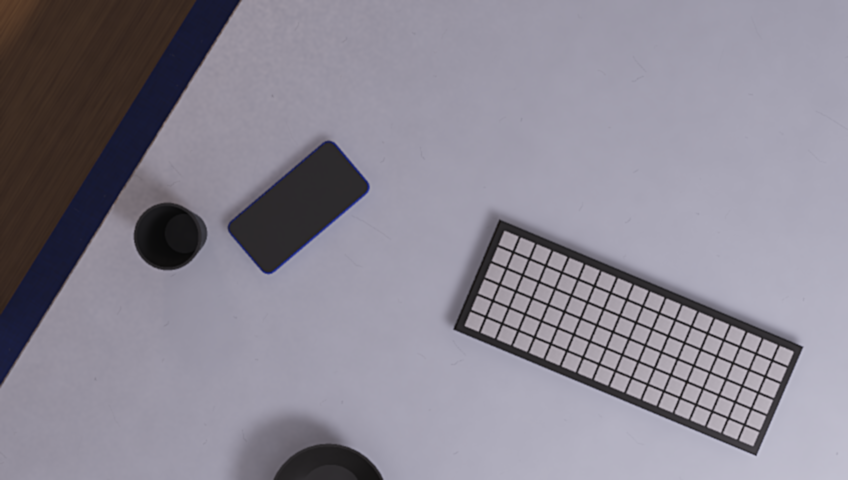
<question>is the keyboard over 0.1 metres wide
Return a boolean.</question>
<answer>true</answer>
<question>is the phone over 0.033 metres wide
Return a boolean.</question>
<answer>true</answer>
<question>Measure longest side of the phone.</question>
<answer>0.15 metres</answer>
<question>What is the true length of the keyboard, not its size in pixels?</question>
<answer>0.36 metres</answer>
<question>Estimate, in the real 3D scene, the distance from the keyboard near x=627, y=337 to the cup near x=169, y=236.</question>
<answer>0.51 metres</answer>
